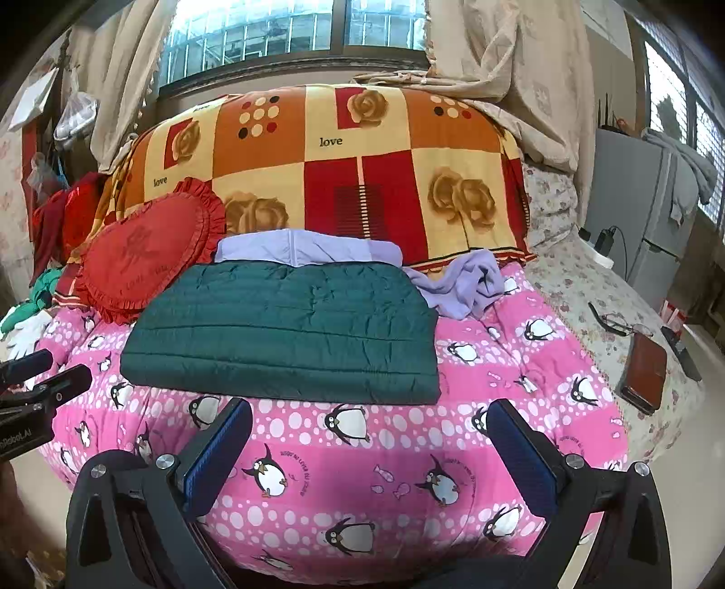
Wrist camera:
**Question:** What distance separates the spot at pixel (464,274) from the camera?
**Answer:** 56.7 cm

**Question:** Check whether the distance from the camera to the spot at pixel (410,115) exceeds 100 cm. True or false?
**Answer:** false

**Question:** Estimate how far from the lens the spot at pixel (220,464) is.
**Answer:** 7.8 cm

**Question:** Which one's nearer, the spot at pixel (515,170) or the spot at pixel (592,218)?
**Answer:** the spot at pixel (515,170)

**Question:** depth check: the spot at pixel (262,512) vs the spot at pixel (262,168), which is farther
**Answer:** the spot at pixel (262,168)

**Question:** How far apart are the spot at pixel (464,274) and the spot at pixel (220,464) in real space, point to point?
**Answer:** 57.5 cm

